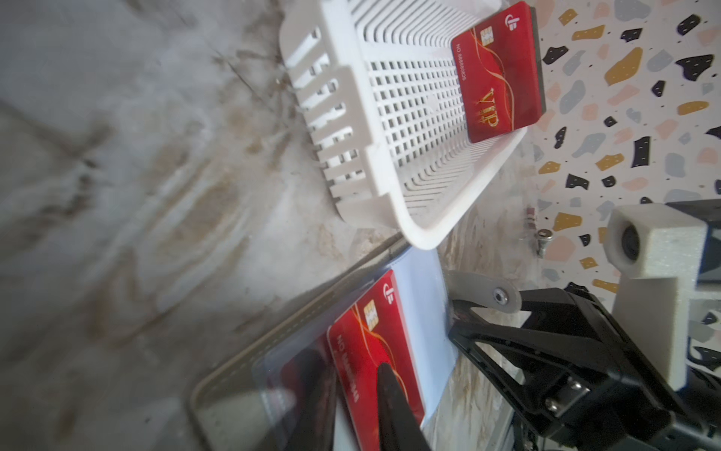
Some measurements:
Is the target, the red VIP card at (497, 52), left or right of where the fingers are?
Right
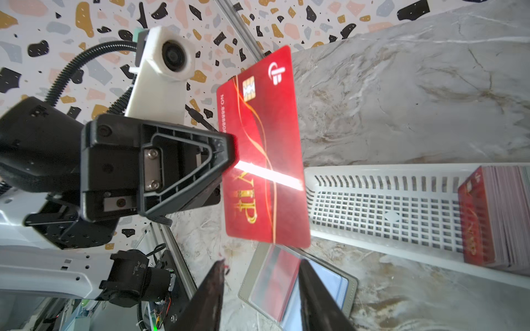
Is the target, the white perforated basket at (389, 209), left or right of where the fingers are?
Right
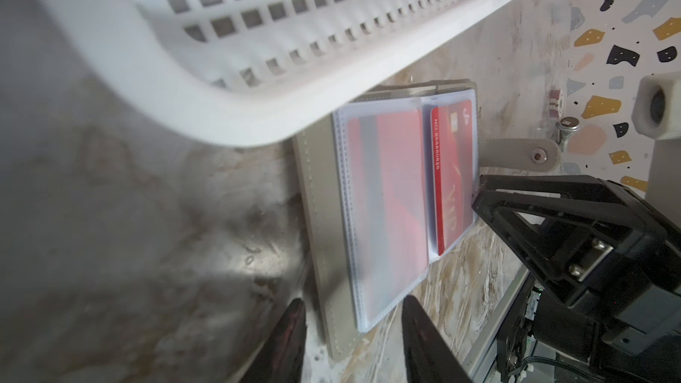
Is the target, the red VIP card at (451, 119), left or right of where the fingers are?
Right
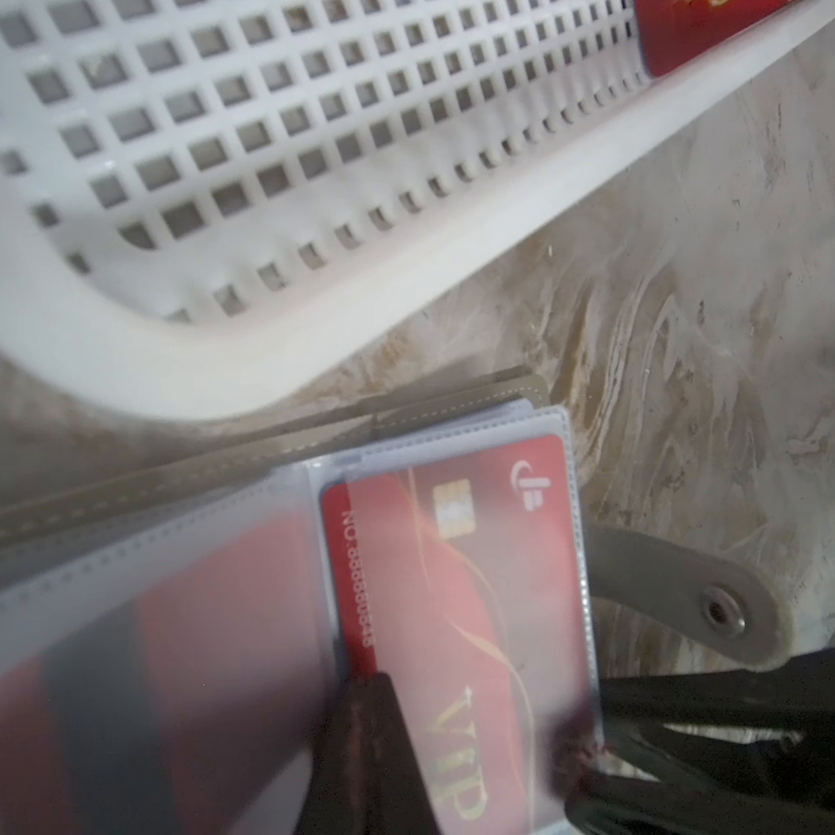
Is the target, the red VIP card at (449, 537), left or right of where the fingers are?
Right
